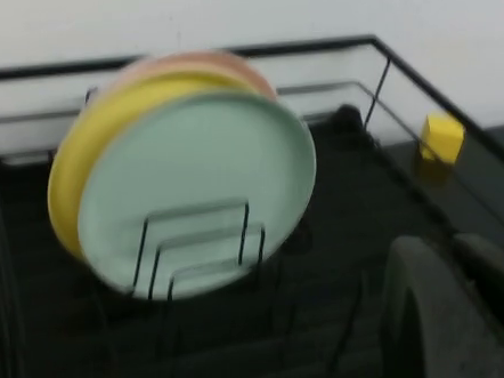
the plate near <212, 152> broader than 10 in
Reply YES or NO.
NO.
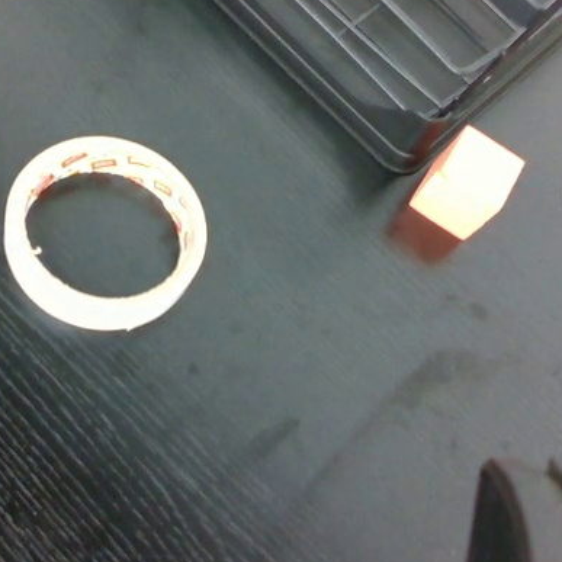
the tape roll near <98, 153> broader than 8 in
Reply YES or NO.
NO.
